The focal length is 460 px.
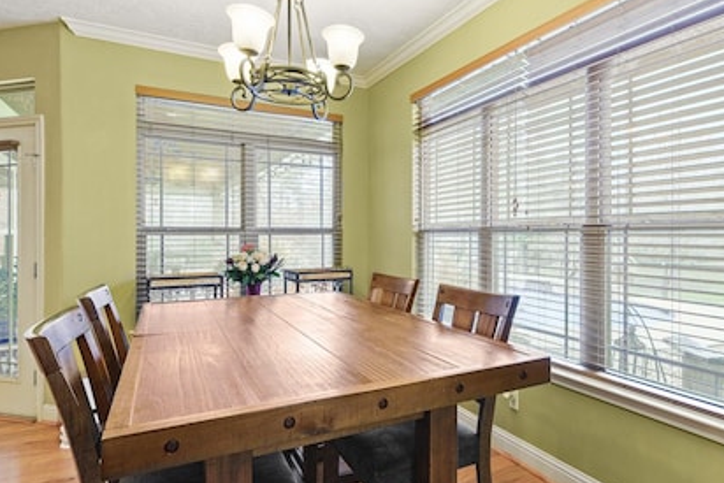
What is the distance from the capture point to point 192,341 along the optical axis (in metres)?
1.66

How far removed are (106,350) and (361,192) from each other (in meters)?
2.74

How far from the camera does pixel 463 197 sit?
2966mm

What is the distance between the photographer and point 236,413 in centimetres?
98

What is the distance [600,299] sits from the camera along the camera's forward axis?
1.98 meters

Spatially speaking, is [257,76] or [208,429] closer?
[208,429]

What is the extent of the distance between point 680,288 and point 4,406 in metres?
4.30

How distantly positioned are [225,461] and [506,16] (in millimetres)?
2532

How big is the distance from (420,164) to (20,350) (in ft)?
10.4

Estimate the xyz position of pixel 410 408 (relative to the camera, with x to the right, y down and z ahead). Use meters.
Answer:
(0.13, 0.42, 1.13)

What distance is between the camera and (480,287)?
2825mm

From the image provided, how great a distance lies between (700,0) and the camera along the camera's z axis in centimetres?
156

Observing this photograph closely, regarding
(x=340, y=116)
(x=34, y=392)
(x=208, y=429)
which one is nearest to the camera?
(x=208, y=429)

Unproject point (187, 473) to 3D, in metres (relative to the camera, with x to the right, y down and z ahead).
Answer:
(-0.48, 0.66, 1.36)

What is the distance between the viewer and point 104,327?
71.7 inches

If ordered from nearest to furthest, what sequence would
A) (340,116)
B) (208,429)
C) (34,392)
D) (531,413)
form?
(208,429)
(531,413)
(34,392)
(340,116)

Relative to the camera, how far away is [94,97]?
3444 mm

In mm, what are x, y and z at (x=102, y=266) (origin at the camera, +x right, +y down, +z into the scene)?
(-1782, 175, 3463)

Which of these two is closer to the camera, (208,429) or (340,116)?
(208,429)

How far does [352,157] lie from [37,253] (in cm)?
242

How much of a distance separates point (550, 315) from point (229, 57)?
2.00 metres

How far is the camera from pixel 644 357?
5.88 ft

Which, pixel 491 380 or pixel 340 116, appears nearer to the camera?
pixel 491 380
